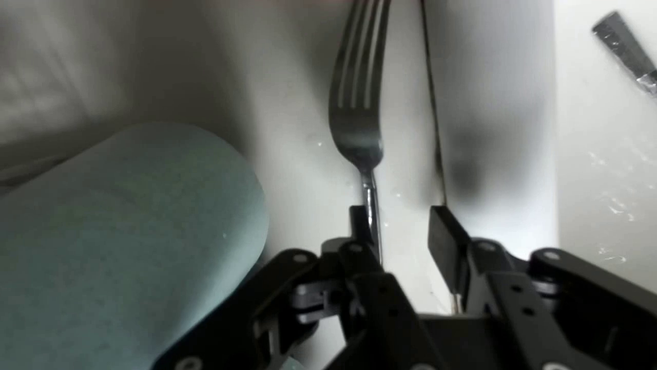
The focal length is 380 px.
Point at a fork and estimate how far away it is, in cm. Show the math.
Position in the image: (358, 126)
Edge pixels: (330, 129), (380, 131)
Apparent size = √((380 − 330)² + (131 − 129)²) = 50 px
Real size ≈ 2.3 cm
Distance from the camera = focal length × real size / apparent size = 380 × 2.3 / 50 = 17.5 cm
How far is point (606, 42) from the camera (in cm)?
13.8
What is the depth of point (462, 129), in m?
0.153
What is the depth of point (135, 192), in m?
0.115
